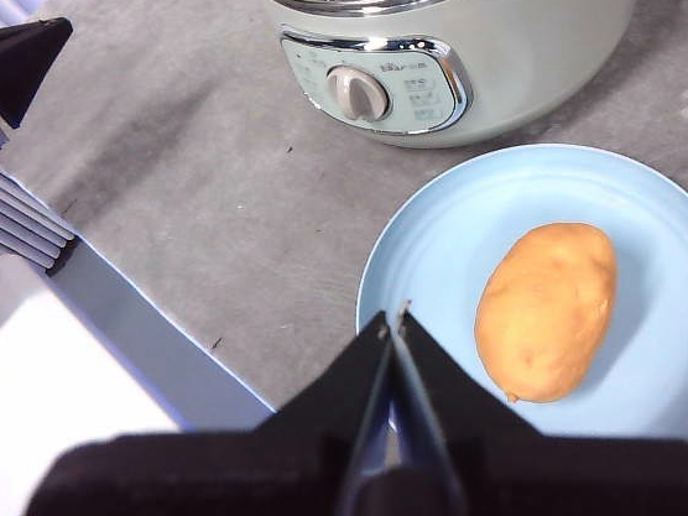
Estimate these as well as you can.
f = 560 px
Suppose a fan blew on the potato from the side that faces the centre of the picture. Which way would it get pushed, right or left? Answer in JSON.
=> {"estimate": "right"}
Suppose the potato gets flicked horizontally so it crosses the whole picture before leaving. Does it go right or left? Answer in JSON.
=> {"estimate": "left"}
